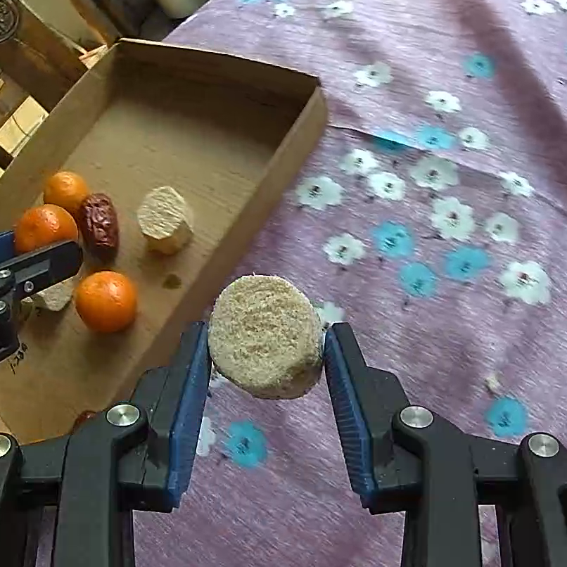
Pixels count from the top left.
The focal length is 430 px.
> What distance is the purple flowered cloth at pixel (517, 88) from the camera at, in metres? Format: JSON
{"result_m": 0.228}
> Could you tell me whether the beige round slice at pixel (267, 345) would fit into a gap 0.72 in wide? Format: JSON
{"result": false}
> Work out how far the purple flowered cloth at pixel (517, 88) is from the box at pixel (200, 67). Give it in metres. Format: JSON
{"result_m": 0.222}
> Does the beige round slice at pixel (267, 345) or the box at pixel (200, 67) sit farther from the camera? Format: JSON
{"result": "box"}
